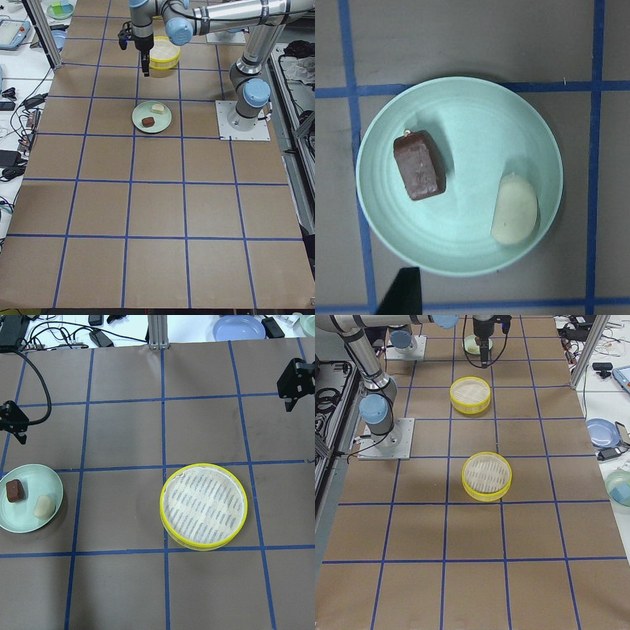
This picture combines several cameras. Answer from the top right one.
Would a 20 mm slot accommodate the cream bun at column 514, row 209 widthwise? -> no
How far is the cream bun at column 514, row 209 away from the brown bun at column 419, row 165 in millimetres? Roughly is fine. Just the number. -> 97
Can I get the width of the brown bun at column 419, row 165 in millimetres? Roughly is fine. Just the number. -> 41
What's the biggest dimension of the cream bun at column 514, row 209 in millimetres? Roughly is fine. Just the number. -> 66
